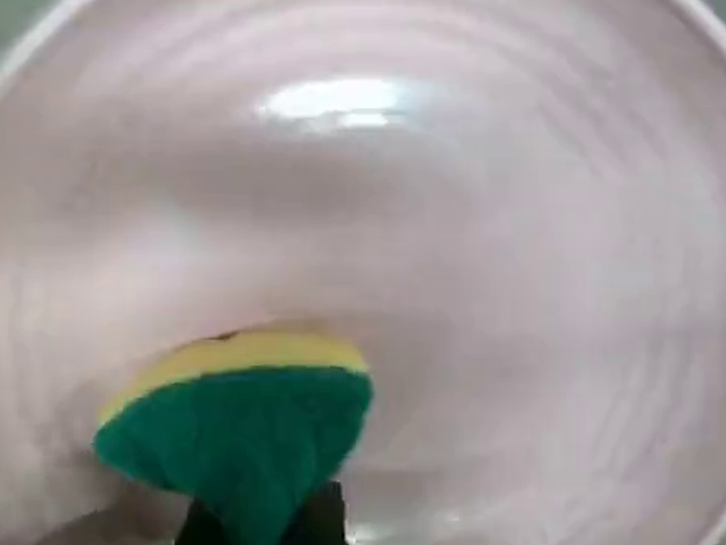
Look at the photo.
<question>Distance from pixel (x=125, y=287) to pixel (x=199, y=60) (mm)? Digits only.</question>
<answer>54</answer>
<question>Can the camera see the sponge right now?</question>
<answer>yes</answer>
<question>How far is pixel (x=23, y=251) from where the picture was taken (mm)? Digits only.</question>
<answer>132</answer>
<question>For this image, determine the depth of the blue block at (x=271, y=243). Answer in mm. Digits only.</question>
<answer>not visible</answer>
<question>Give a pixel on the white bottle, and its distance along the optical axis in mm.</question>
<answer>not found</answer>
